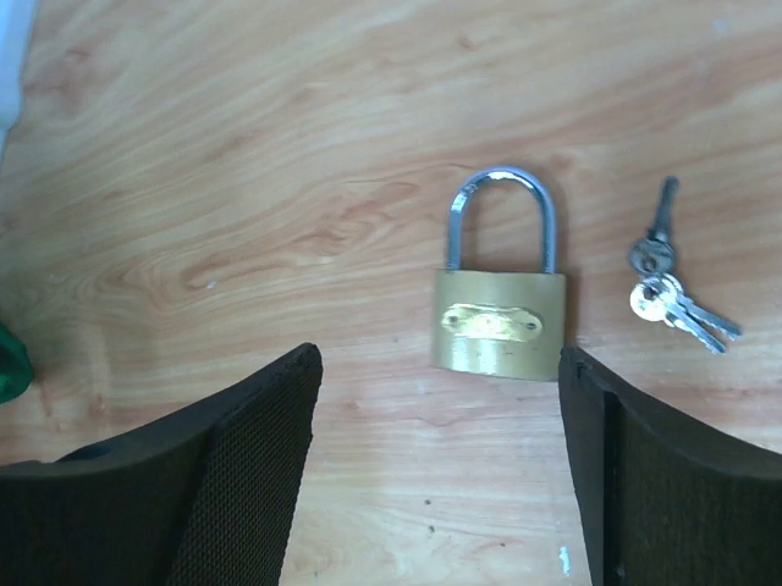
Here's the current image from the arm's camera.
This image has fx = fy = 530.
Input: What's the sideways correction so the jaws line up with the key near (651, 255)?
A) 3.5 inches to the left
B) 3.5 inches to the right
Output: B) 3.5 inches to the right
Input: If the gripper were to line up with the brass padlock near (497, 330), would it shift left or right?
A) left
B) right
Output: B) right
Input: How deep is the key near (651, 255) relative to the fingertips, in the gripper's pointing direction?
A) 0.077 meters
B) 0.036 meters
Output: A) 0.077 meters
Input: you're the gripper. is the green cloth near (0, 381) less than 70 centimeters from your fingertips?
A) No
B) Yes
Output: B) Yes
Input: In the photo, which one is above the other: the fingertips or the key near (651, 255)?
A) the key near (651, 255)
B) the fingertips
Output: A) the key near (651, 255)
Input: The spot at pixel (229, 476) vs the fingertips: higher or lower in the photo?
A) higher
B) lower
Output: B) lower
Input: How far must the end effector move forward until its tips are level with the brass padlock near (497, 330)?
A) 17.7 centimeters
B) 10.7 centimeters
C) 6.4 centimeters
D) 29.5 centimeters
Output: C) 6.4 centimeters
